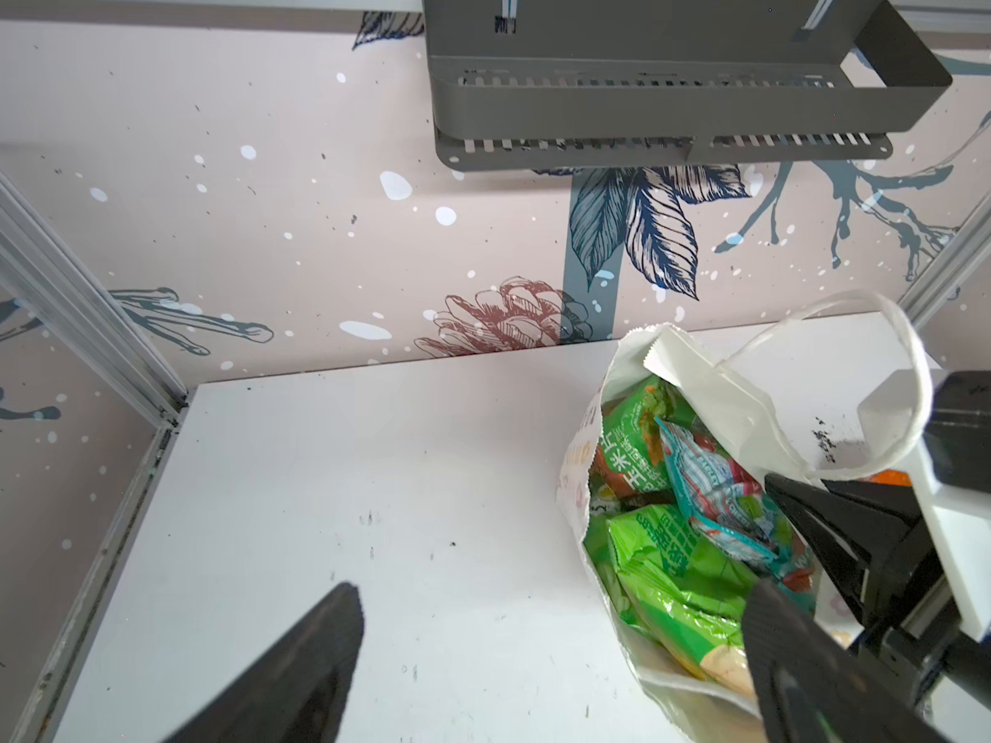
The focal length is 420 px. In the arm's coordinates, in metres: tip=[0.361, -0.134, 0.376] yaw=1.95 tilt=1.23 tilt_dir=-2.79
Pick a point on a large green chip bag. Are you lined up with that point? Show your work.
Large green chip bag: at (687, 586)
Going straight down, the gripper lands at: (517, 741)
Gap right in the image ≈ 0.103 m
Gap up in the image ≈ 0.059 m
Image right, in the arm's axes = (cos(yaw), sin(yaw)) = (cos(1.95), sin(1.95)) = (-0.370, 0.929)
Image up, in the arm's axes = (-sin(yaw), cos(yaw)) = (-0.929, -0.370)
Move = gap right * image right + gap up * image up = 0.103 * (-0.370, 0.929) + 0.059 * (-0.929, -0.370) = (-0.093, 0.074) m
Goal = tip + move = (0.361, -0.134) + (-0.093, 0.074) = (0.268, -0.060) m
Length of the move = sqrt((-0.093)^2 + 0.074^2) = 0.119 m
Lined up (within 0.02 m)? 0.119 >= 0.02, so no
